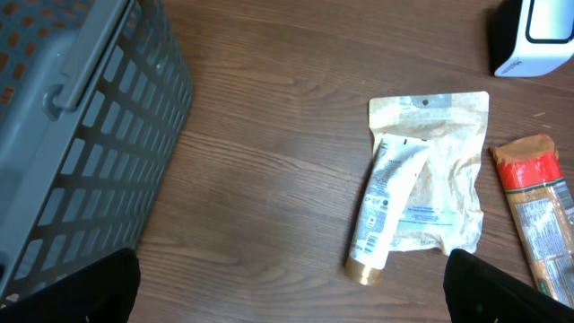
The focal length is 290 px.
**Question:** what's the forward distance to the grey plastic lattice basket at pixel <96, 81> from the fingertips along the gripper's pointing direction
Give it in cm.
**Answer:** 12.3

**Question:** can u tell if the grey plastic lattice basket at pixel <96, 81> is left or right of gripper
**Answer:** left

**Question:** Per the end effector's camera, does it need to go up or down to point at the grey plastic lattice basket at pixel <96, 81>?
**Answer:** up

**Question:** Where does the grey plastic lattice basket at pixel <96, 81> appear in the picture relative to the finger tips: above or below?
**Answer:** above

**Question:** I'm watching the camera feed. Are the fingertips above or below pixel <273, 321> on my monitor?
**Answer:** above

